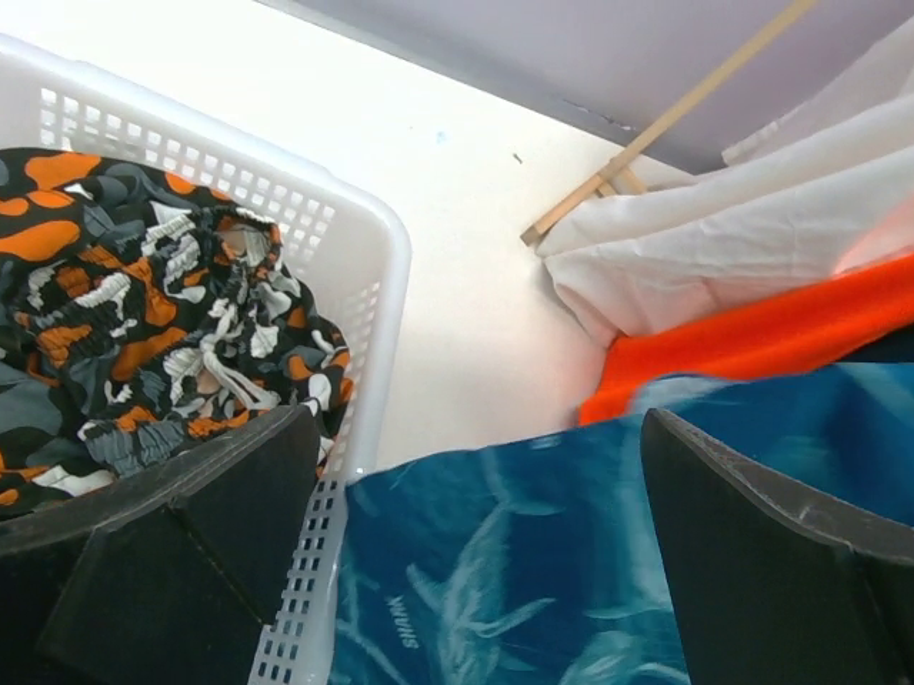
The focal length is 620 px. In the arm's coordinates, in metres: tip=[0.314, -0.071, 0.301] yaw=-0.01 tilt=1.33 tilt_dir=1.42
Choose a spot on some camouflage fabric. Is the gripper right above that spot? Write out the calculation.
Camouflage fabric: pixel (102, 328)
Going straight down, the gripper lands at: (252, 537)
Gap right in the picture ≈ -0.101 m
Gap up in the picture ≈ 0.083 m
Picture right, in the arm's axes = (cos(yaw), sin(yaw)) = (cos(-0.01), sin(-0.01)) = (1.000, -0.010)
Picture up, in the arm's axes = (-sin(yaw), cos(yaw)) = (0.010, 1.000)
Move = gap right × picture right + gap up × picture up = -0.101 × (1.000, -0.010) + 0.083 × (0.010, 1.000) = (-0.100, 0.084) m
Target = tip + move = (0.314, -0.071) + (-0.100, 0.084) = (0.214, 0.013) m
Length of the move = √((-0.100)² + 0.084²) = 0.131 m
Lined up (within 0.02 m)? 0.131 ≥ 0.02, so no
